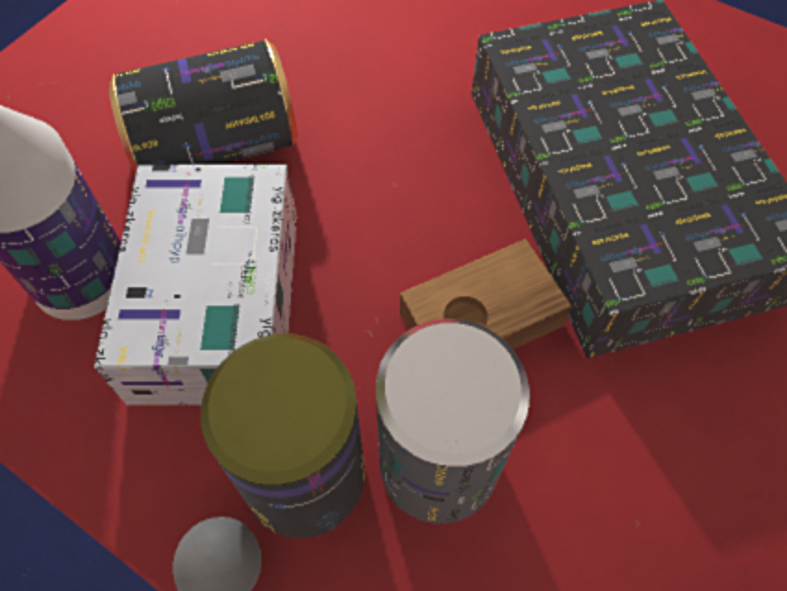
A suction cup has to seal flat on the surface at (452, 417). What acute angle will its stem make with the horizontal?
90°
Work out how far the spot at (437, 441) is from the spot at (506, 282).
16.4 centimetres
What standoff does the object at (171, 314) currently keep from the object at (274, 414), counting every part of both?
1.1 centimetres
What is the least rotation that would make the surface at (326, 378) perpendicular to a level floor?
90°
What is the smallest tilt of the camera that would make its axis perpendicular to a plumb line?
63°
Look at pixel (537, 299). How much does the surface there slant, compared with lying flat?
0°
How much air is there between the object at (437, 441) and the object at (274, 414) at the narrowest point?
0.8 centimetres
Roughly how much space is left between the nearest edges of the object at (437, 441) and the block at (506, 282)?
1.3 centimetres
